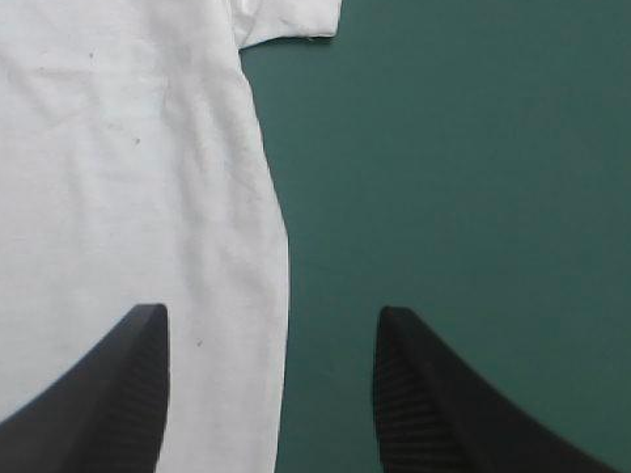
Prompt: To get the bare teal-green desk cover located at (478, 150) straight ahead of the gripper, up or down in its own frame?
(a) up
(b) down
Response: b

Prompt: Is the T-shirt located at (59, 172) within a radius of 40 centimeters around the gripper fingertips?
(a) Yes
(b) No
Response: a

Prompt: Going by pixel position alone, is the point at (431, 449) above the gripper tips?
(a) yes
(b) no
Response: b

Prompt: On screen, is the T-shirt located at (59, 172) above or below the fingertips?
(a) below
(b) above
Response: b

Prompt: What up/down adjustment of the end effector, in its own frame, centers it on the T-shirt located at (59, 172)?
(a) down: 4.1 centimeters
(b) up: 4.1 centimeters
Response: a

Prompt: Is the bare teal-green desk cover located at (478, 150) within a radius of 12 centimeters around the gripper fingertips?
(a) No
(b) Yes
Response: a

